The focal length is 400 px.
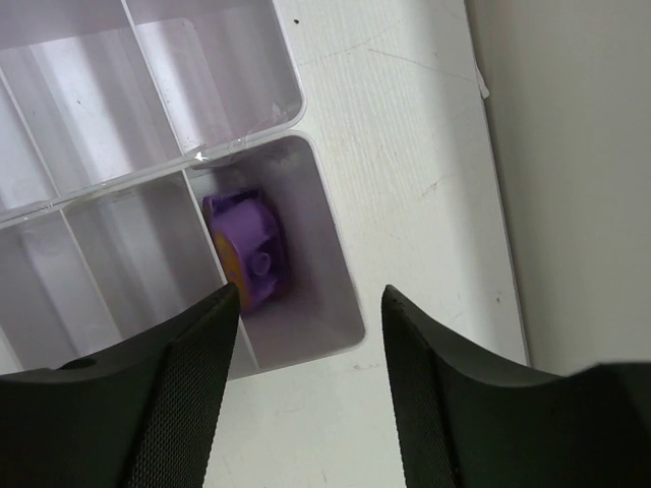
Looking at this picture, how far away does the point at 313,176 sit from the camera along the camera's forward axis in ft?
0.530

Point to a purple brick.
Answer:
[244,249]

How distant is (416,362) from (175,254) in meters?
0.211

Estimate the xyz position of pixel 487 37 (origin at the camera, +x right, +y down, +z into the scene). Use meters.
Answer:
(0.138, -0.182, 0.337)

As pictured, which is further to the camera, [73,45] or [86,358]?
[73,45]

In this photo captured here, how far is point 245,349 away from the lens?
0.179 m

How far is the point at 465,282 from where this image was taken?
362mm

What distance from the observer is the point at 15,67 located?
0.724 feet

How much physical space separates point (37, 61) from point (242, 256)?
166 millimetres

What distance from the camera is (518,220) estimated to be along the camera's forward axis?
0.375 metres

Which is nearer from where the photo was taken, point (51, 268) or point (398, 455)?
point (51, 268)

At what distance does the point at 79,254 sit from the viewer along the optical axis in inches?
9.60

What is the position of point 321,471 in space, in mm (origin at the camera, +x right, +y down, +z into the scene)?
(-3, 185, 331)

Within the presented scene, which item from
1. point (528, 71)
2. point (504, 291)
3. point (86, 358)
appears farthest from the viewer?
point (504, 291)

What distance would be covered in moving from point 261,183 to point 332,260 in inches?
3.52

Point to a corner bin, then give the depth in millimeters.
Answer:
[326,244], 176 millimeters

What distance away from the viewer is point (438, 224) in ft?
1.127

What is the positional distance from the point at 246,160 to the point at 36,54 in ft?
0.440

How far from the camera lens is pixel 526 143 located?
342 mm
